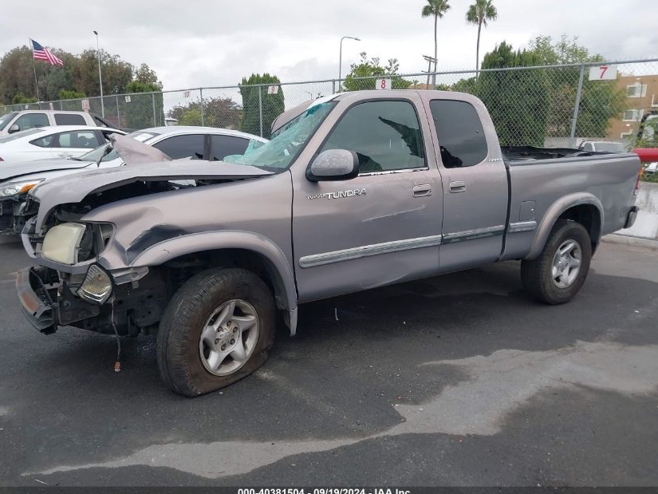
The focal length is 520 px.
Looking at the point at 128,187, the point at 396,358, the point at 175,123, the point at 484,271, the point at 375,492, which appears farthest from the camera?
the point at 175,123

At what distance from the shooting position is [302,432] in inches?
119

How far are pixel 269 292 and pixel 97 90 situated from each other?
5318 centimetres

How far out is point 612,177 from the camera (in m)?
5.32

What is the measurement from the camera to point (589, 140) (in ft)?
32.3

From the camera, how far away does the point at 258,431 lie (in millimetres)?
3022

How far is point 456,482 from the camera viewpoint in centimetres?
258

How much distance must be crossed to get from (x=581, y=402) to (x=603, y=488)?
880 mm

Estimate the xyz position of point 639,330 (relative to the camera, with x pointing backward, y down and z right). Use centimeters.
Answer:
(-464, 75, 279)

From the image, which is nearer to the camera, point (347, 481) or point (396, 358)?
point (347, 481)

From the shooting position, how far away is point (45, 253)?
3.27 meters

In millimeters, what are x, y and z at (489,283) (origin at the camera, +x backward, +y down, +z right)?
(-5992, 426, 1859)

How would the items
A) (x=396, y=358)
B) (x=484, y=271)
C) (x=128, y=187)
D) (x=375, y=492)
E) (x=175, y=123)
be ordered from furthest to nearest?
(x=175, y=123) → (x=484, y=271) → (x=396, y=358) → (x=128, y=187) → (x=375, y=492)

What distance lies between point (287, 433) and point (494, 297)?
129 inches

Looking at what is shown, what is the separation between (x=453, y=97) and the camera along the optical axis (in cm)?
447

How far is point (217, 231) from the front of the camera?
10.5 feet

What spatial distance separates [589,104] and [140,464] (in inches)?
401

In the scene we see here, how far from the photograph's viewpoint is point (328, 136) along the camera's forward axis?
3.73 meters

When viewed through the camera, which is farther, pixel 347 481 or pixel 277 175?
pixel 277 175

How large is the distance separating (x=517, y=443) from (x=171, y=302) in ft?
7.25

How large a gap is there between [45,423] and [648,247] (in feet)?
27.2

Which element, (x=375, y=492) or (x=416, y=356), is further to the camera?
(x=416, y=356)

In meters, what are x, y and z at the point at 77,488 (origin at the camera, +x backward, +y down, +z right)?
(-2.53, 1.18, -1.23)
